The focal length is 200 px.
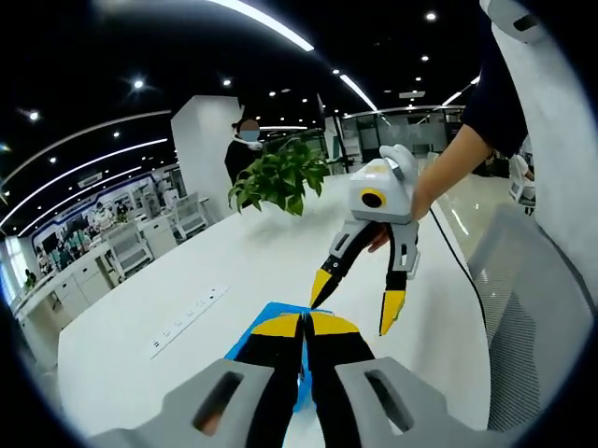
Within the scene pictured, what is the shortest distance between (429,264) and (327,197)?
2.662 ft

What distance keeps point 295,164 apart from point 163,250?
2.380 meters

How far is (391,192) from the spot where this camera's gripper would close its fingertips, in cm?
14.4

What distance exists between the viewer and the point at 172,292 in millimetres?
492

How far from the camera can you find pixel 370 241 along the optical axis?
256 millimetres

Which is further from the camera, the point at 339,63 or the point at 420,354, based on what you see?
the point at 339,63

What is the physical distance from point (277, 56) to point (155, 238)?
3358 mm

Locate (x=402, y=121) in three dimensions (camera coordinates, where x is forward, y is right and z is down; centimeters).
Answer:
(475.0, 293.7, -305.7)

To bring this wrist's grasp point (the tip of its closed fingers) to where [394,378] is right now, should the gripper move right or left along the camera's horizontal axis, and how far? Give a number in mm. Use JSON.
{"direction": "right", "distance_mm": 26}

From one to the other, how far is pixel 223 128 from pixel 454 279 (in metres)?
3.751

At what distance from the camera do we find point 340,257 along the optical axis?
0.780 ft

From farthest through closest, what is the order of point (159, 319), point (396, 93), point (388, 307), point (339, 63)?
point (396, 93), point (339, 63), point (159, 319), point (388, 307)

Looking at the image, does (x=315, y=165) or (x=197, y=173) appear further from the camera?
(x=197, y=173)

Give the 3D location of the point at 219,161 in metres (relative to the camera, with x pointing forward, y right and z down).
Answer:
(2.994, -1.418, -1.057)

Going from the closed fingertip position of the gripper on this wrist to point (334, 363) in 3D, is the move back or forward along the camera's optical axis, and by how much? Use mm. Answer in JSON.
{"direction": "back", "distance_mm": 57}

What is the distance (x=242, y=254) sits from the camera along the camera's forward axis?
0.666 metres

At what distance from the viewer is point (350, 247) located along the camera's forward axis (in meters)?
0.242

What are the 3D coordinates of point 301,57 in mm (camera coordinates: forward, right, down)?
(2535, -35, -2936)

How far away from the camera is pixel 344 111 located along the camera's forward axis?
5.136 m

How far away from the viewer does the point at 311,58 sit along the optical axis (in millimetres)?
2614

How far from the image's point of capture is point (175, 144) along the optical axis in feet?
10.205

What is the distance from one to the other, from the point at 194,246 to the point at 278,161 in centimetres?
56.9

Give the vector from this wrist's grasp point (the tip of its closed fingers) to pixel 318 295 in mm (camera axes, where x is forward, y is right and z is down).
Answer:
(115, 15, 28)

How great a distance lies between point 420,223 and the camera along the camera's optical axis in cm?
57.7

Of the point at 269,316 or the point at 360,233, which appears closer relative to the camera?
the point at 360,233

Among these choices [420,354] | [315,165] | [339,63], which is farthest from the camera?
[339,63]

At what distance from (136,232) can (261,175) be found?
2.111 meters
